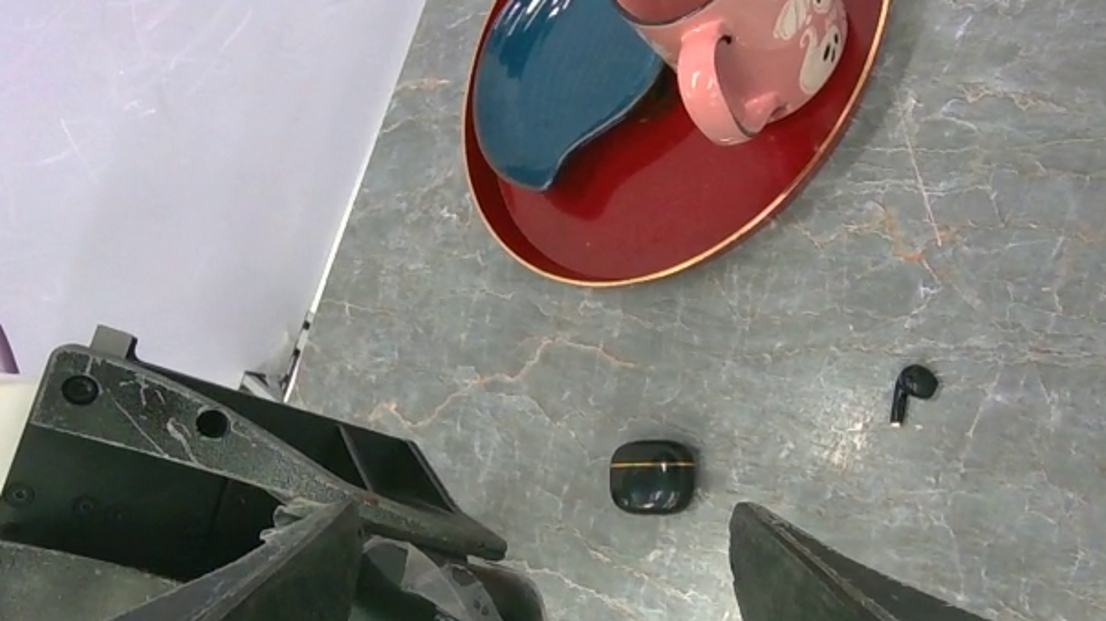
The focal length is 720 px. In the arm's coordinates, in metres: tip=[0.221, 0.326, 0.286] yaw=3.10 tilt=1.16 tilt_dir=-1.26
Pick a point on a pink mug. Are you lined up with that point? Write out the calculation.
Pink mug: pixel (753, 46)
Where the gripper would land if lowered vertically: (875, 530)
Gap right in the picture ≈ -0.015 m
Gap up in the picture ≈ 0.228 m
Picture right, in the arm's axes = (cos(yaw), sin(yaw)) = (cos(3.10), sin(3.10)) = (-0.999, 0.042)
Picture up, in the arm's axes = (-sin(yaw), cos(yaw)) = (-0.042, -0.999)
Move = gap right × picture right + gap up × picture up = -0.015 × (-0.999, 0.042) + 0.228 × (-0.042, -0.999) = (0.005, -0.228) m
New position = tip + move = (0.221, 0.326) + (0.005, -0.228) = (0.226, 0.098) m
Length of the move = √(0.005² + (-0.228)²) = 0.228 m
Lined up (within 0.02 m)? 0.228 ≥ 0.02, so no
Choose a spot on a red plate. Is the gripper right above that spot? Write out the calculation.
Red plate: pixel (652, 198)
Where the gripper would land if lowered vertically: (875, 530)
Gap right in the picture ≈ -0.115 m
Gap up in the picture ≈ 0.211 m
Picture right, in the arm's axes = (cos(yaw), sin(yaw)) = (cos(3.10), sin(3.10)) = (-0.999, 0.042)
Picture up, in the arm's axes = (-sin(yaw), cos(yaw)) = (-0.042, -0.999)
Move = gap right × picture right + gap up × picture up = -0.115 × (-0.999, 0.042) + 0.211 × (-0.042, -0.999) = (0.106, -0.216) m
New position = tip + move = (0.221, 0.326) + (0.106, -0.216) = (0.327, 0.110) m
Length of the move = √(0.106² + (-0.216)²) = 0.241 m
Lined up (within 0.02 m)? 0.241 ≥ 0.02, so no
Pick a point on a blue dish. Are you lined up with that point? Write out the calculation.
Blue dish: pixel (563, 68)
Where the gripper would land if lowered vertically: (875, 530)
Gap right in the picture ≈ -0.166 m
Gap up in the picture ≈ 0.312 m
Picture right, in the arm's axes = (cos(yaw), sin(yaw)) = (cos(3.10), sin(3.10)) = (-0.999, 0.042)
Picture up, in the arm's axes = (-sin(yaw), cos(yaw)) = (-0.042, -0.999)
Move = gap right × picture right + gap up × picture up = -0.166 × (-0.999, 0.042) + 0.312 × (-0.042, -0.999) = (0.153, -0.319) m
New position = tip + move = (0.221, 0.326) + (0.153, -0.319) = (0.374, 0.007) m
Length of the move = √(0.153² + (-0.319)²) = 0.354 m
Lined up (within 0.02 m)? 0.354 ≥ 0.02, so no
